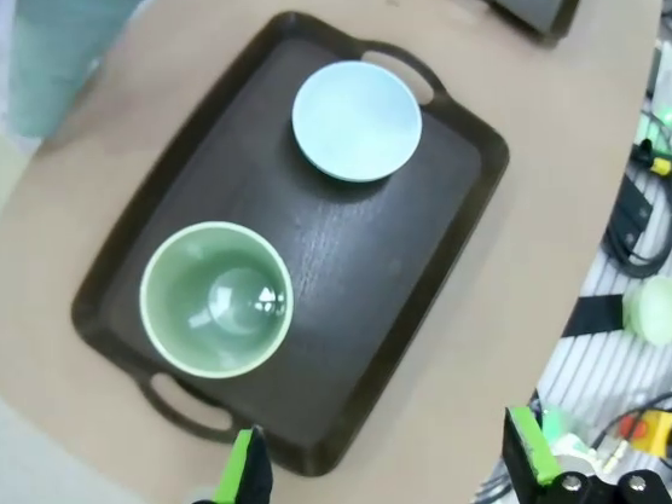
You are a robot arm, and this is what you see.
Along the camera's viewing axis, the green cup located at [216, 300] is 15.3 in out.
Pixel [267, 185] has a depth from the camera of 16.2 in.
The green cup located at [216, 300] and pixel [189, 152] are 5.6 in apart.
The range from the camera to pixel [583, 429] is 22.2 in.
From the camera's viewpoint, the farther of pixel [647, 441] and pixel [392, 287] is pixel [647, 441].
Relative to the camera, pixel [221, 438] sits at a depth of 13.9 in.
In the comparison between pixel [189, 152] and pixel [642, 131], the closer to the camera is pixel [189, 152].
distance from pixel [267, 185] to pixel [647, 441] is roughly 26.8 in
